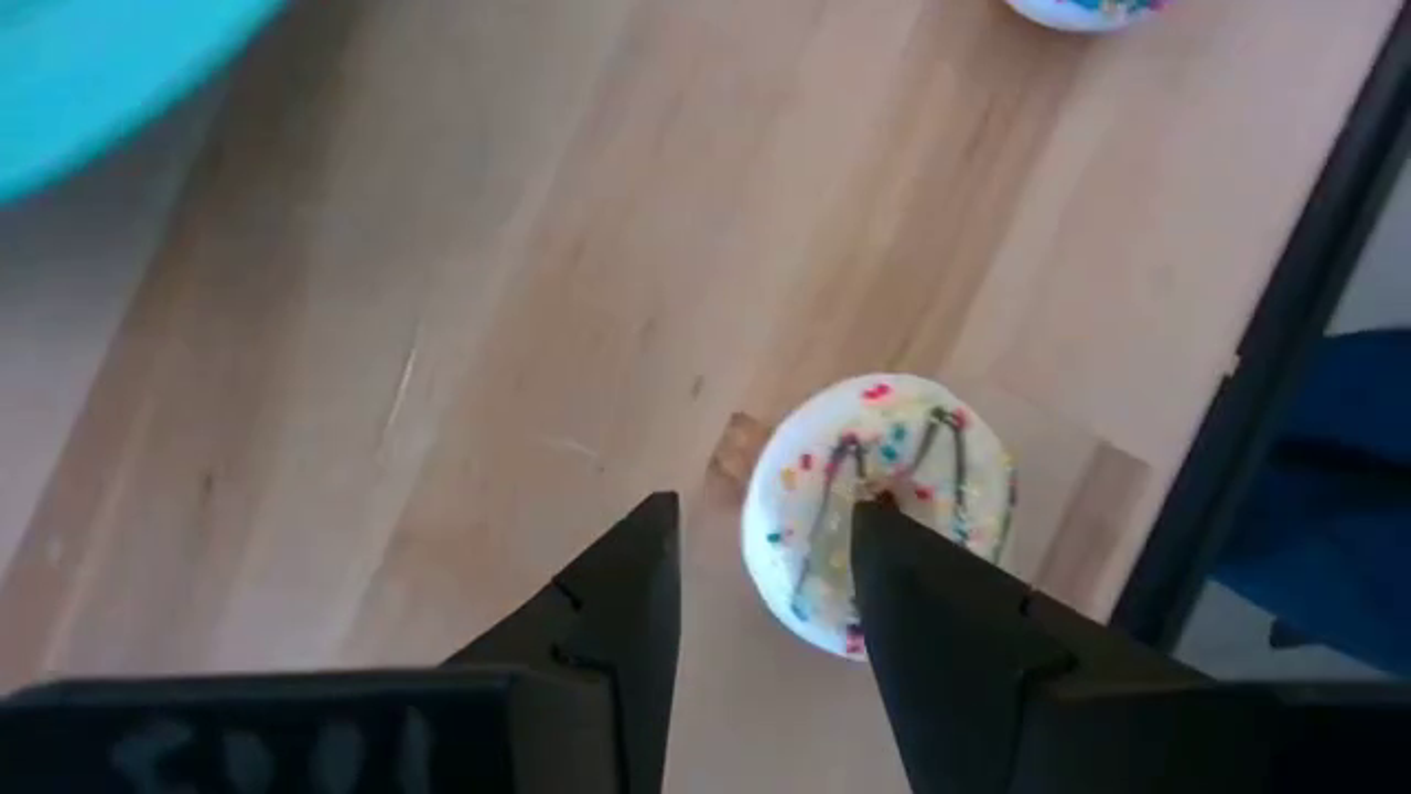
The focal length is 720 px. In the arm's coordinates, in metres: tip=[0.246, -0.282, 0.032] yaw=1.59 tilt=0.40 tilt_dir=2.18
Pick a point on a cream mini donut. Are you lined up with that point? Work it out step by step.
Cream mini donut: at (882, 442)
Spot straight below the gripper: (777, 527)
Error right in the picture ~ 0.014 m
Error up in the picture ~ 0.014 m
Picture right, in the arm's axes = (cos(yaw), sin(yaw)) = (cos(1.59), sin(1.59)) = (-0.019, 1.000)
Picture up, in the arm's axes = (-sin(yaw), cos(yaw)) = (-1.000, -0.019)
Move = error right * picture right + error up * picture up = 0.014 * (-0.019, 1.000) + 0.014 * (-1.000, -0.019) = (-0.014, 0.014) m
New position = tip + move = (0.246, -0.282) + (-0.014, 0.014) = (0.232, -0.268) m
Distance to move = sqrt((-0.014)**2 + 0.014**2) = 0.01980 m
Lined up (within 0.02 m)? 0.01980 < 0.02, so yes
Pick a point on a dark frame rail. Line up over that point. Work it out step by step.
Dark frame rail: at (1279, 376)
Spot straight below the gripper: (777, 527)
Error right in the picture ~ 0.115 m
Error up in the picture ~ 0.020 m
Picture right, in the arm's axes = (cos(yaw), sin(yaw)) = (cos(1.59), sin(1.59)) = (-0.019, 1.000)
Picture up, in the arm's axes = (-sin(yaw), cos(yaw)) = (-1.000, -0.019)
Move = error right * picture right + error up * picture up = 0.115 * (-0.019, 1.000) + 0.020 * (-1.000, -0.019) = (-0.022, 0.115) m
New position = tip + move = (0.246, -0.282) + (-0.022, 0.115) = (0.224, -0.167) m
Distance to move = sqrt((-0.022)**2 + 0.115**2) = 0.117 m
Lined up before moving (within 0.02 m)? 0.117 >= 0.02, so no
